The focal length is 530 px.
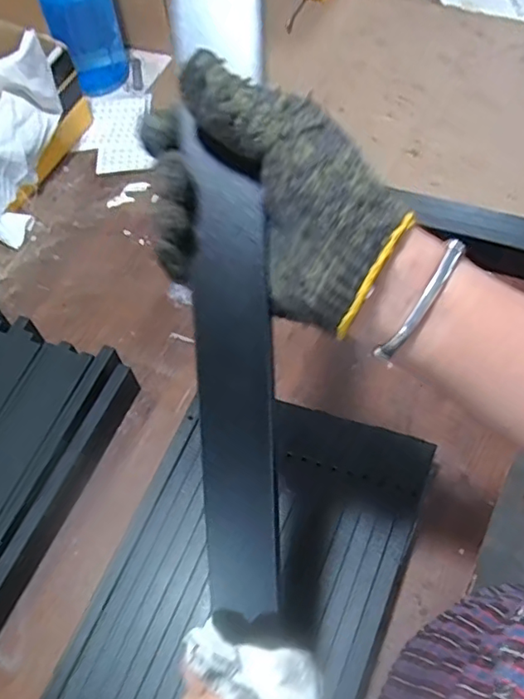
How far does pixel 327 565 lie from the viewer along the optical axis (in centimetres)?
44.6

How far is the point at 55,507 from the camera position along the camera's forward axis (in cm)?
54.1

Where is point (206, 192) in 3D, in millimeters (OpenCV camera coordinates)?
(-29, -68, 302)

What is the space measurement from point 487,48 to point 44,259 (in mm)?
765

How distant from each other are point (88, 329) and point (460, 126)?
61.3 centimetres

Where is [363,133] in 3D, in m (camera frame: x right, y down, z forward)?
(0.144, -0.275, 0.900)

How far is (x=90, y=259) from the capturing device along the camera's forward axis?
0.76 m

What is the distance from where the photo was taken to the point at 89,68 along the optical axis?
962mm

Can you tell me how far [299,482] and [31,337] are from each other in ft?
1.15

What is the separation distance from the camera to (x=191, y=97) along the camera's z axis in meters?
0.28

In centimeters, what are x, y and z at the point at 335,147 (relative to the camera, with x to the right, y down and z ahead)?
(3.1, -7.8, 27.1)

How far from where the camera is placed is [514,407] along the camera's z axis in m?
0.29

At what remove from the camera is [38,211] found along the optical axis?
81.7cm

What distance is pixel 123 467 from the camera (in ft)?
1.85

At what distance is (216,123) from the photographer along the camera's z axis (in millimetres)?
285
